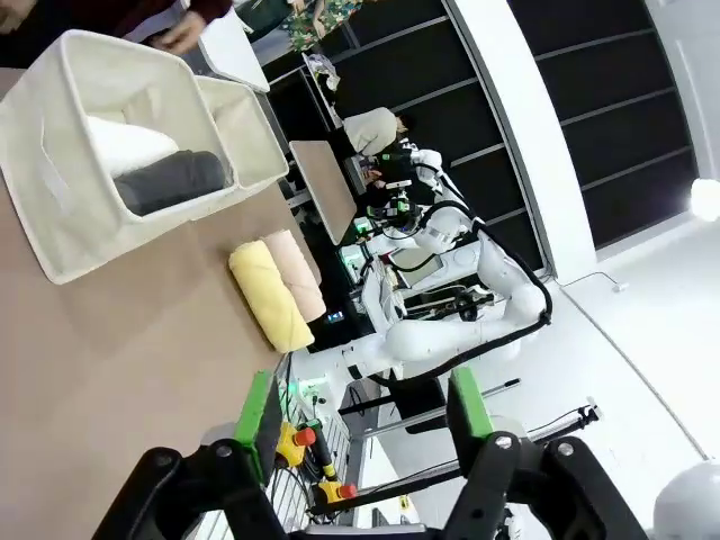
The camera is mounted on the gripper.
Prompt: The spot occupied by the yellow towel at (253, 269) is where the rounded pale pink towel at (298, 278) needs to end up; what move in the camera's left/right, up/down and forward/back directions gets it there? Report lengths in cm.
Response: left by 5.4 / up by 1.7 / back by 17.8

Prompt: Is the yellow towel at (253, 269) narrow enough for the jaws at an opening of 4.1 cm? True or false?
Response: False.

